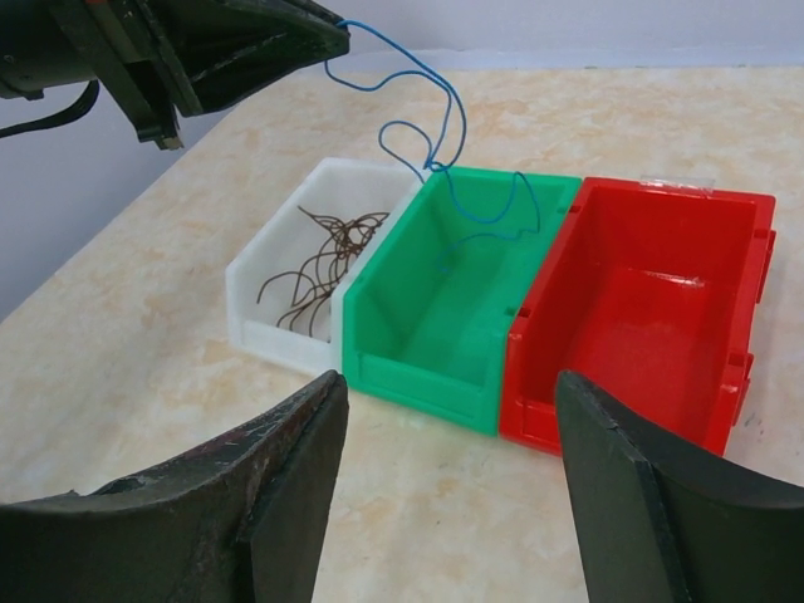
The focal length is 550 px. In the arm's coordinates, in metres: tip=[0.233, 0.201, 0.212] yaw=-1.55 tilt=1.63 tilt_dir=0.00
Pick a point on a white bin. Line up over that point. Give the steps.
White bin: at (351, 187)
Where the gripper would land: (557, 592)
Offset right in the picture ≈ -0.135 m
Offset up in the picture ≈ 0.322 m
Picture right, in the arm's axes = (cos(yaw), sin(yaw)) = (cos(-1.55), sin(-1.55)) = (0.021, -1.000)
Picture up, in the arm's axes = (-sin(yaw), cos(yaw)) = (1.000, 0.021)
Move = offset right × picture right + offset up × picture up = -0.135 × (0.021, -1.000) + 0.322 × (1.000, 0.021) = (0.319, 0.142) m
Goal = tip + move = (0.233, 0.201) + (0.319, 0.142) = (0.552, 0.343) m
Length of the move = √(0.319² + 0.142²) = 0.349 m
Lined up to begin with (within 0.02 m)? 0.349 ≥ 0.02, so no
